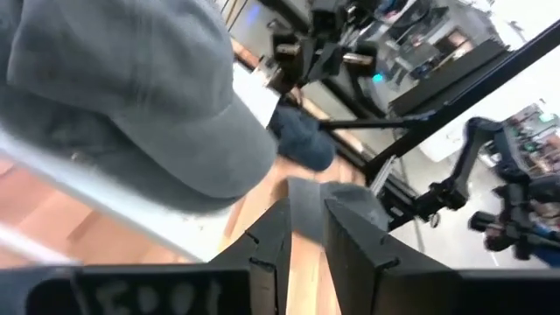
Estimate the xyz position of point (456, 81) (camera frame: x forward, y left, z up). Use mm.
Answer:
(3966, -2455, 1107)

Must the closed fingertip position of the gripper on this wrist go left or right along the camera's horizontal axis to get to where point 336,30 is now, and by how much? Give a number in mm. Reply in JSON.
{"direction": "right", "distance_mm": 80}

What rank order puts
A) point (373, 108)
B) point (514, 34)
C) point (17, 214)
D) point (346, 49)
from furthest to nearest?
point (514, 34)
point (373, 108)
point (346, 49)
point (17, 214)

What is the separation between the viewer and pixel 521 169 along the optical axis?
70.6cm

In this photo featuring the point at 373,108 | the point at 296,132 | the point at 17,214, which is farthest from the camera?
the point at 373,108

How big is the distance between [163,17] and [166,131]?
2.94 inches

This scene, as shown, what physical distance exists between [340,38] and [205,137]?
367 millimetres

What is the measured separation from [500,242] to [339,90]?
0.666 metres

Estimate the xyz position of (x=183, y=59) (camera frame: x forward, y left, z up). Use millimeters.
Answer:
(198, 70, 71)

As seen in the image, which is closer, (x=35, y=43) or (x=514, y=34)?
(x=35, y=43)

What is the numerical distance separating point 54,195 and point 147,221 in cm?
20.4

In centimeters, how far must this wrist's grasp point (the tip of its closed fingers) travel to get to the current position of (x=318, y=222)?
45.3

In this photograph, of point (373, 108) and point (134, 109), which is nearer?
point (134, 109)

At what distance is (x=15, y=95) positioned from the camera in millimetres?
184

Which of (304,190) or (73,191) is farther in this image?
(304,190)

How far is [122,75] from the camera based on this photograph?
0.550 ft

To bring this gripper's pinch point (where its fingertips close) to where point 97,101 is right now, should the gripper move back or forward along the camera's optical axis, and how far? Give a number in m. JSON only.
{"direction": "forward", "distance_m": 0.059}

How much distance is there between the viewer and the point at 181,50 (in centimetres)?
19.6

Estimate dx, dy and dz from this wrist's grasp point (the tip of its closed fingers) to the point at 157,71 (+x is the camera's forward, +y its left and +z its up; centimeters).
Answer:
(7.4, 9.1, 7.7)

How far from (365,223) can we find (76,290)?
68 mm

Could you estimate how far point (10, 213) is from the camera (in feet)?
0.992

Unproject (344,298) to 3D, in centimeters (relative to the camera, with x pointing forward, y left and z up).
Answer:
(8.0, -1.8, -3.9)

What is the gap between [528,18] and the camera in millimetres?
3689

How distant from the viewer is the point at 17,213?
306 millimetres

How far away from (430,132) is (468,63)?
13.302ft

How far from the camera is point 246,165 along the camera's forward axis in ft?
0.862

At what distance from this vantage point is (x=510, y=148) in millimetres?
777
